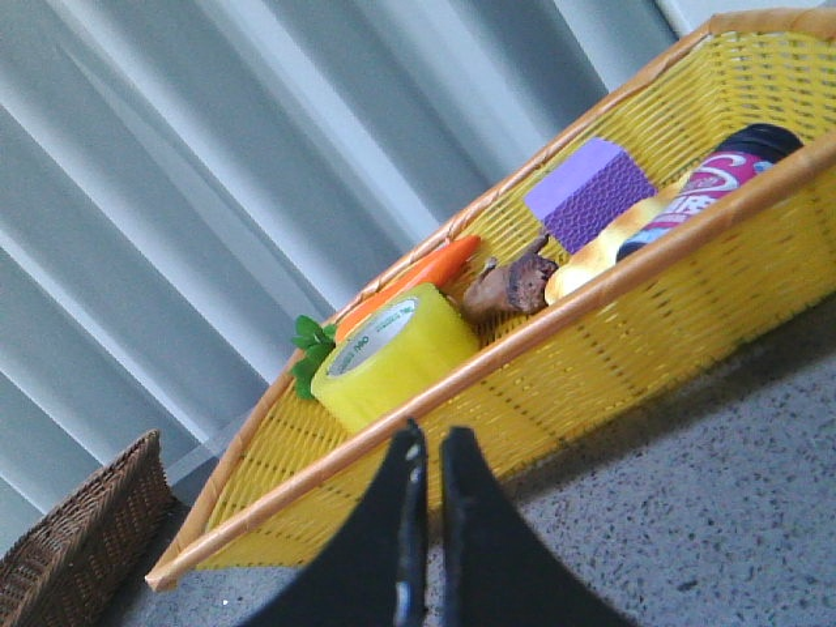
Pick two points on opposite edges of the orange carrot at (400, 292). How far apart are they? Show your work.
True size ≈ 14.3 cm
Edge pixels: (336, 335), (479, 240)
Size in pixels = √((479 − 336)² + (335 − 240)²) = 172 px
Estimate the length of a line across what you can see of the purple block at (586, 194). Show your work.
True size ≈ 5.8 cm
Edge pixels: (546, 227), (631, 159)
Size in pixels = √((631 − 546)² + (227 − 159)²) = 109 px
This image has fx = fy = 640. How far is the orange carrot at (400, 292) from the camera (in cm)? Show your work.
Depth = focal length × true size / size in pixels = 640 × 14.3 / 172 = 53.2 cm
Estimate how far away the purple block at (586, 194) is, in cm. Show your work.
Depth = focal length × true size / size in pixels = 640 × 5.8 / 109 = 34.1 cm
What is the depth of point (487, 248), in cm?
49.3
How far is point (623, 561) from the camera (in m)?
0.22
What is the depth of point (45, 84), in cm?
68.8
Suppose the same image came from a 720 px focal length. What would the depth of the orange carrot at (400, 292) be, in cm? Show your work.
Depth = focal length × true size / size in pixels = 720 × 14.3 / 172 = 59.9 cm
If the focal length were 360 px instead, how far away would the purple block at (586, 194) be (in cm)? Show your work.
Depth = focal length × true size / size in pixels = 360 × 5.8 / 109 = 19.2 cm
